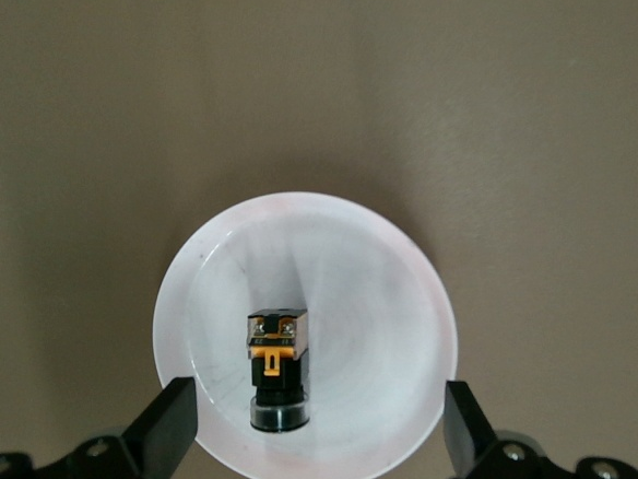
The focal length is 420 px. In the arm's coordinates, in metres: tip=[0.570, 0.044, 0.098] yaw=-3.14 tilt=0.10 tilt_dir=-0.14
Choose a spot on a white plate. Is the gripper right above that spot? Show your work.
White plate: pixel (321, 254)
Where the gripper would land: (349, 317)
Gap right in the picture ≈ -0.016 m
Gap up in the picture ≈ 0.039 m
Picture right, in the arm's axes = (cos(yaw), sin(yaw)) = (cos(-3.14), sin(-3.14)) = (-1.000, -0.002)
Picture up, in the arm's axes = (-sin(yaw), cos(yaw)) = (0.002, -1.000)
Move = gap right * picture right + gap up * picture up = -0.016 * (-1.000, -0.002) + 0.039 * (0.002, -1.000) = (0.016, -0.039) m
New position = tip + move = (0.570, 0.044) + (0.016, -0.039) = (0.586, 0.005) m
Length of the move = sqrt(0.016^2 + (-0.039)^2) = 0.042 m
Lined up (within 0.02 m)? 0.042 >= 0.02, so no
